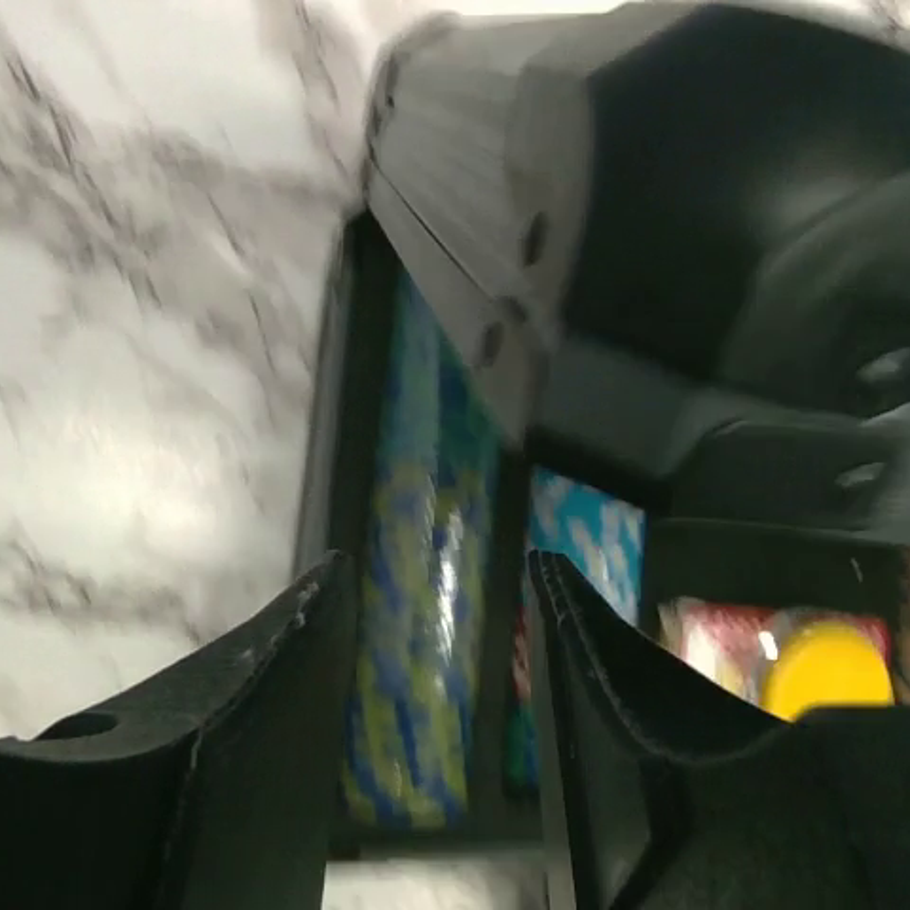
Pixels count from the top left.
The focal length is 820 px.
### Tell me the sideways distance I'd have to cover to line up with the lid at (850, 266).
Right by 0.040 metres.

